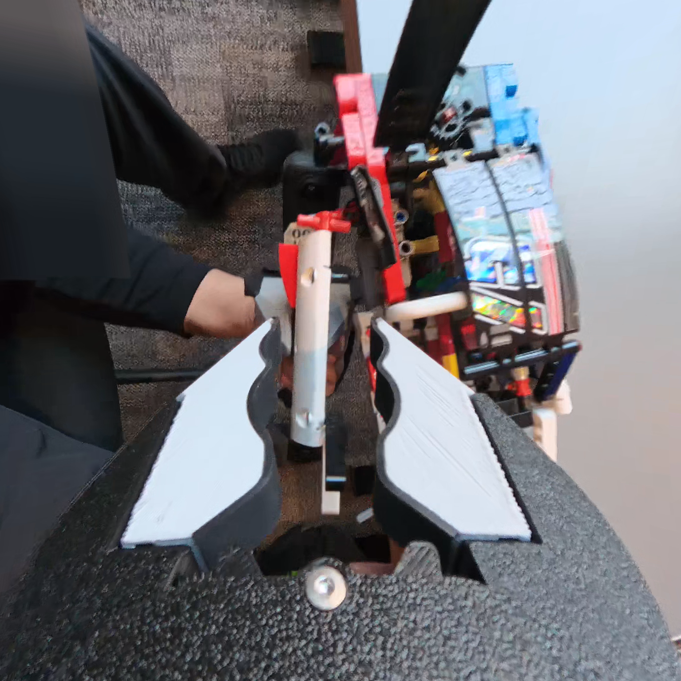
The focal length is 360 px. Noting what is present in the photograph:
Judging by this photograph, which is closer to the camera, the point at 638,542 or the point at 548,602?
the point at 548,602

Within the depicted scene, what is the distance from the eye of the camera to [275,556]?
80.3 centimetres

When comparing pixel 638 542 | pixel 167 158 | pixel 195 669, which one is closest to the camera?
pixel 195 669

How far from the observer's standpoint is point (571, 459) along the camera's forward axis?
24.4 cm

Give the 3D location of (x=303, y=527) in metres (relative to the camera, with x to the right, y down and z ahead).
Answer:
(-0.097, 0.482, 0.887)

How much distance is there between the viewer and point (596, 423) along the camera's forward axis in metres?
0.248

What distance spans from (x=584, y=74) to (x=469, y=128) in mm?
141

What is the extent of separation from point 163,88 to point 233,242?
362 mm

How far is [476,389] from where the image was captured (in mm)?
179

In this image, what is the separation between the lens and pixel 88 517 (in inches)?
2.41

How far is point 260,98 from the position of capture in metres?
0.867

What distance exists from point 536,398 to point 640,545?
180mm

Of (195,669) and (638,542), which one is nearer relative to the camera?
(195,669)

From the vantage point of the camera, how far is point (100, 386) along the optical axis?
422mm

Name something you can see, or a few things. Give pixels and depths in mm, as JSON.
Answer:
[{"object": "white tabletop", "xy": [640, 117], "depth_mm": 255}, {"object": "white tube", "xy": [311, 334], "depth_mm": 155}, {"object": "large Lego car model", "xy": [479, 255], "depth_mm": 155}, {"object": "red fin", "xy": [288, 274], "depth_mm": 175}, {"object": "black curved panel", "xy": [433, 25], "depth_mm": 117}]

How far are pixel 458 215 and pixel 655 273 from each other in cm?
19.5

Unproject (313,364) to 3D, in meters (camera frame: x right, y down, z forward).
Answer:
(-0.012, 0.011, 0.154)

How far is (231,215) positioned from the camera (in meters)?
0.869
